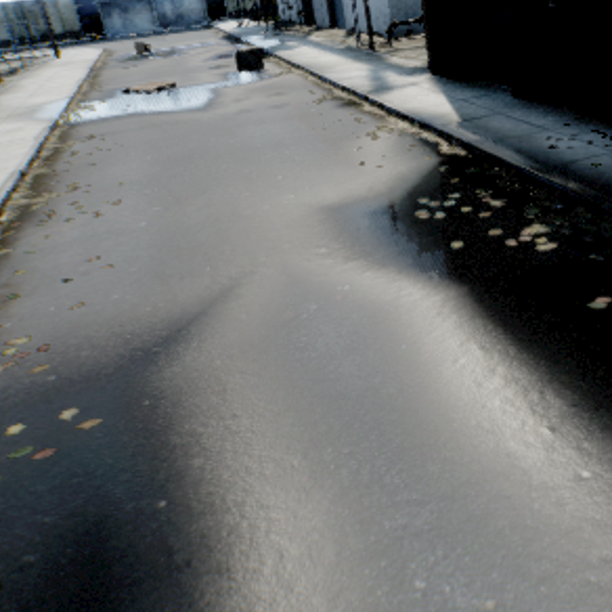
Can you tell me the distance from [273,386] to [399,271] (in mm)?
2243

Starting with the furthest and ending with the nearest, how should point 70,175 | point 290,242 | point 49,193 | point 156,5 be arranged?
point 156,5
point 70,175
point 49,193
point 290,242

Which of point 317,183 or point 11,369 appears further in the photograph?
point 317,183

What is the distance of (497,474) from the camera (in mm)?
4517

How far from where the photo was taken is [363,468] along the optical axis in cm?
487

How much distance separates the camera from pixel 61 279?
9068 mm

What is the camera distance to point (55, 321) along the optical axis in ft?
26.2

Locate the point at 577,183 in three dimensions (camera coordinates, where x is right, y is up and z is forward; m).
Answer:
(3.65, 1.65, 8.40)

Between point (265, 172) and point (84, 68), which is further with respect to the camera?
point (84, 68)

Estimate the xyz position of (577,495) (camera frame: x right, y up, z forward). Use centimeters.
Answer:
(172, -117, 420)

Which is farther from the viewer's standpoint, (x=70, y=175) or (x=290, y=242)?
(x=70, y=175)

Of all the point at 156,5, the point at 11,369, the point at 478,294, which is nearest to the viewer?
the point at 478,294

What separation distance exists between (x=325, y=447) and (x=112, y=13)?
192 ft

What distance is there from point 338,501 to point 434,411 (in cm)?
105

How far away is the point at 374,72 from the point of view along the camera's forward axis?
19.6 m

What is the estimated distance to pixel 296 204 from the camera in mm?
10184

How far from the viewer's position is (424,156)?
11.4 m

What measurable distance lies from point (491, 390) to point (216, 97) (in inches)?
680

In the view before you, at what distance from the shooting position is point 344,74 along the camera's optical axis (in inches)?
788

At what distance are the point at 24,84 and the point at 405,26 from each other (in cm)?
1578

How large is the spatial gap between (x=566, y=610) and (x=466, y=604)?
0.53m

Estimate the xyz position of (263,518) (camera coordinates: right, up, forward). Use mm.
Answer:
(-219, -1307, 4691)

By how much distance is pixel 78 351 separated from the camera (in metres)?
7.26
